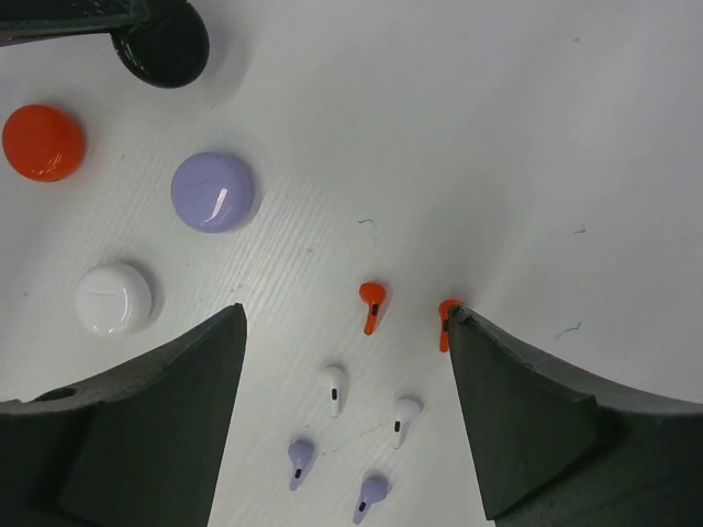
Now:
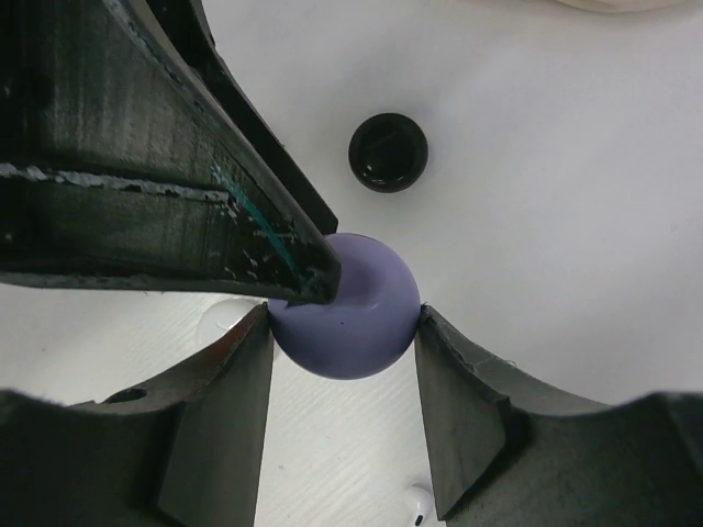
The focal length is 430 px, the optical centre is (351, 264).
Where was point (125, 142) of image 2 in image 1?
out of view
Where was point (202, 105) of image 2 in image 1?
moved
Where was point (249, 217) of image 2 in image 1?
moved
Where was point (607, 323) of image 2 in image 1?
[439, 148]
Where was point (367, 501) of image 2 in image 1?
[291, 398]
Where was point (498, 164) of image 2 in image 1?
[288, 39]
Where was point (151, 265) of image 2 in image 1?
moved
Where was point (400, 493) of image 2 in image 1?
[316, 379]
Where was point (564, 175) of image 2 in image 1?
[351, 24]
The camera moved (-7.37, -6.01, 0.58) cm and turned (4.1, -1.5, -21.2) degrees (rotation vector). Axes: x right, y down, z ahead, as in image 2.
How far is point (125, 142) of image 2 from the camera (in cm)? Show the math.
Match in image 1: out of view, so can't triangulate
Depth by eye ≈ 9.2 cm
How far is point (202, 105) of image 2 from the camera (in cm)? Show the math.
Match in image 1: it moved, so can't triangulate
Depth by eye ≈ 9.0 cm
